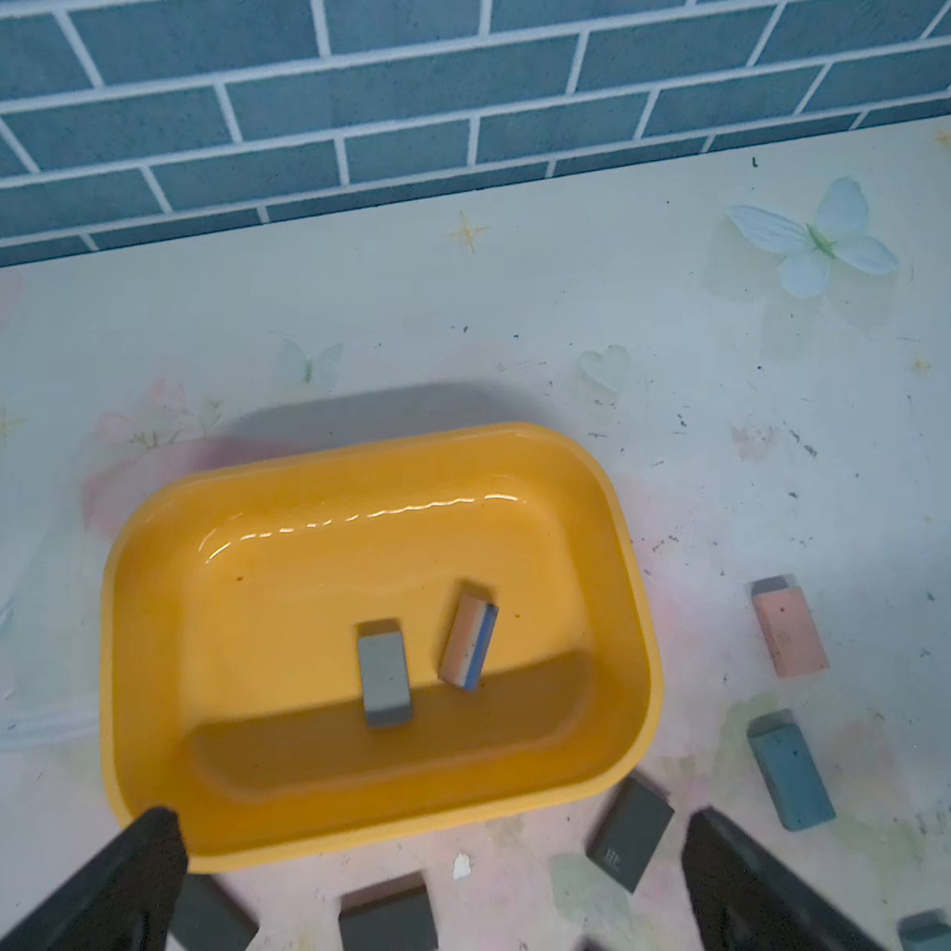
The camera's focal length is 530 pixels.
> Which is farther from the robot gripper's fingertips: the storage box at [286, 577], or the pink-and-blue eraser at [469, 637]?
the storage box
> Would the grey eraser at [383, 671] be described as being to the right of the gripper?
nope
